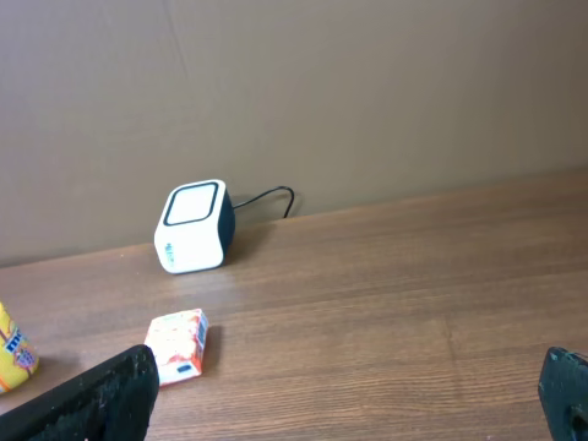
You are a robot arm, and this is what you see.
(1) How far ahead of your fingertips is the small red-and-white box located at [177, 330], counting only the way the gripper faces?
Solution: 22.8 centimeters
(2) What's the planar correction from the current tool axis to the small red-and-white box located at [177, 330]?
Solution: 16.7 centimeters left, then 18.3 centimeters down
